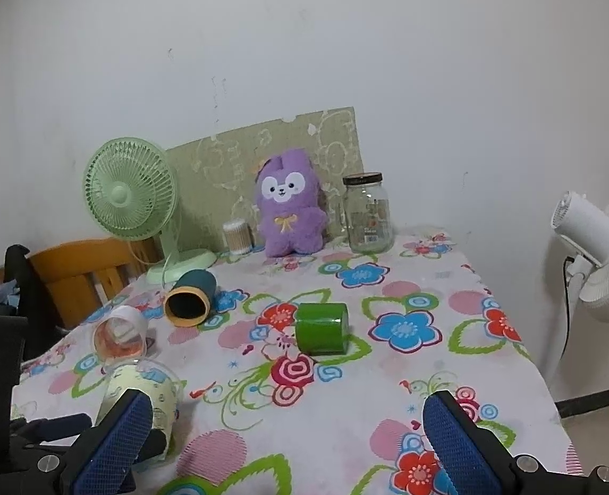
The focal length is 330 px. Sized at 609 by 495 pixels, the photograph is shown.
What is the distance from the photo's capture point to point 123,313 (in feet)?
1.213

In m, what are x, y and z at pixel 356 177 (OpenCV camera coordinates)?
(0.092, -0.125, 0.566)

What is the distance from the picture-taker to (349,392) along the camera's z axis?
262mm

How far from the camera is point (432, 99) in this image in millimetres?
619

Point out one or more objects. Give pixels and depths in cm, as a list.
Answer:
- floral tablecloth (343, 468): 18.7 cm

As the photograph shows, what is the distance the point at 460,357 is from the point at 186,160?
2.348 ft

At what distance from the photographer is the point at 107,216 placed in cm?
58.7

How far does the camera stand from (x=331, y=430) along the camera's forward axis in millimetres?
224

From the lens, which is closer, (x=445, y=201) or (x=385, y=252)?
(x=385, y=252)

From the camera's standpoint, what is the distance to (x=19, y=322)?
0.401 ft

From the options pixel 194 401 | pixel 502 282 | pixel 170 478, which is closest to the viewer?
pixel 170 478

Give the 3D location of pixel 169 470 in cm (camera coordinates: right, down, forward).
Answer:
(-10.7, 17.2, 19.8)

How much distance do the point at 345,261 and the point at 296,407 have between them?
1.133 feet

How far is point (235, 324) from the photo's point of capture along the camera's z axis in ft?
1.384

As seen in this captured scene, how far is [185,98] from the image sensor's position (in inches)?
27.46

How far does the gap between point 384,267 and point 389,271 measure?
0.068 feet

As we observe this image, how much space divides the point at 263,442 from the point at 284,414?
0.034 meters

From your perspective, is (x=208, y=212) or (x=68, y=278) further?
(x=68, y=278)
